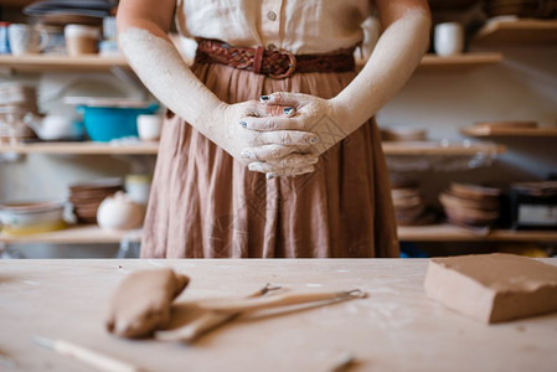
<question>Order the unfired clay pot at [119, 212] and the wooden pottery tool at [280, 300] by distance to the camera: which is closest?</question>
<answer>The wooden pottery tool is the nearer one.</answer>
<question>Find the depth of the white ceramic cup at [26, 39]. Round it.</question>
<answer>Roughly 1.65m from the viewpoint.</answer>
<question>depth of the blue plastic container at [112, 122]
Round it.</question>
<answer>Its depth is about 1.69m.</answer>
